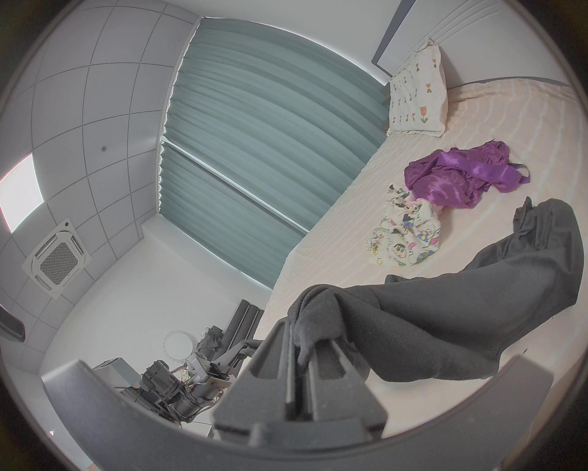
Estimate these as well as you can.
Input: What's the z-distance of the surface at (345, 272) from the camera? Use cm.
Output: 62.1
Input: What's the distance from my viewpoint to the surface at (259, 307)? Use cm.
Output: 270.3
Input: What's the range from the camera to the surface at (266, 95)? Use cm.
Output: 124.8
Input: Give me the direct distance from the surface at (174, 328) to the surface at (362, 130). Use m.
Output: 3.635
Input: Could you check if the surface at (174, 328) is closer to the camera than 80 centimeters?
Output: no
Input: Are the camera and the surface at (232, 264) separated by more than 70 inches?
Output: yes
